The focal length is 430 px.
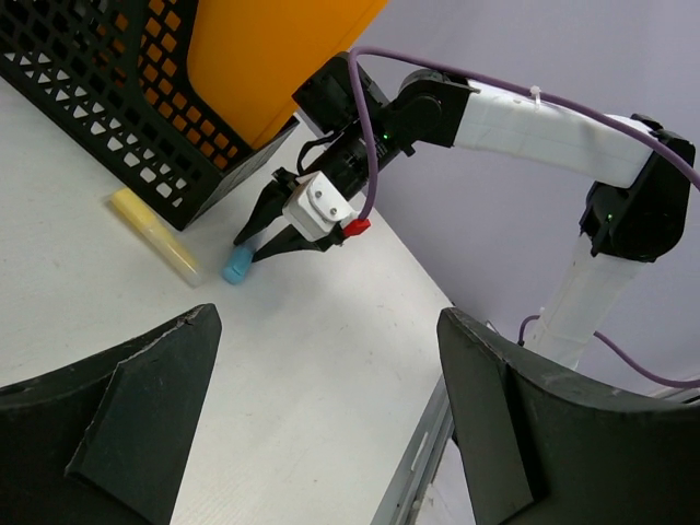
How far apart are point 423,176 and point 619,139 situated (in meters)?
0.50

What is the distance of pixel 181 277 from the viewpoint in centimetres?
42.3

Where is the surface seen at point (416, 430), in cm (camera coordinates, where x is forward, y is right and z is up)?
(53.7, 9.3, -20.5)

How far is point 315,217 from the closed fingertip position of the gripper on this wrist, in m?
0.22

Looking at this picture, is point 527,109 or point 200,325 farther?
point 527,109

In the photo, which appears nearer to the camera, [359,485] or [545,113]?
[545,113]

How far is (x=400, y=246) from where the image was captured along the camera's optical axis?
84.4 cm

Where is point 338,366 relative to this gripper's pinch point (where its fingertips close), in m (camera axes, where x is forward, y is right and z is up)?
(0.358, 0.002, -0.102)

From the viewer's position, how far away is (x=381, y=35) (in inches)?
33.01

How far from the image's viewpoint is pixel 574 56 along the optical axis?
0.72m

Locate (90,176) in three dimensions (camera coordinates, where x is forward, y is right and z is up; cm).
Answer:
(41.7, -24.7, 8.8)

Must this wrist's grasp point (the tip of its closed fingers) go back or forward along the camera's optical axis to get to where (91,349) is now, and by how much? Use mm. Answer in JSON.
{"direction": "forward", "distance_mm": 174}

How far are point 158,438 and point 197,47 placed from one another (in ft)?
1.58

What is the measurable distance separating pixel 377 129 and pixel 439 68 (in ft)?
0.30

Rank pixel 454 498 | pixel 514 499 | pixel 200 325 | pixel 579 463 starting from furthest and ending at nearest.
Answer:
pixel 454 498, pixel 200 325, pixel 514 499, pixel 579 463

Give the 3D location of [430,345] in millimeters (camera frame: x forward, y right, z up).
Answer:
(692, 143, -126)

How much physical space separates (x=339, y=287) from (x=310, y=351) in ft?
0.47

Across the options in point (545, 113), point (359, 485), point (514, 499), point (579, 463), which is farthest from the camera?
point (359, 485)

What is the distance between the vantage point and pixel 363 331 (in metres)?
0.58

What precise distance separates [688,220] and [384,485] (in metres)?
0.67

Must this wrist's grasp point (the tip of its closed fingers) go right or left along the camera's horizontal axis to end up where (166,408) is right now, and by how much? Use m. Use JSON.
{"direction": "left", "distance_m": 0.039}

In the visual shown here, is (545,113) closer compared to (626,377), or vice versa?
(545,113)

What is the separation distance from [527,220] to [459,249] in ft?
0.47

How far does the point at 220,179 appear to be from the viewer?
0.42 metres

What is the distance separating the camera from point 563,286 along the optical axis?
1.664 feet

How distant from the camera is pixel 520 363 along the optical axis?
0.09 m

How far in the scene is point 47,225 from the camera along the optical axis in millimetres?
356
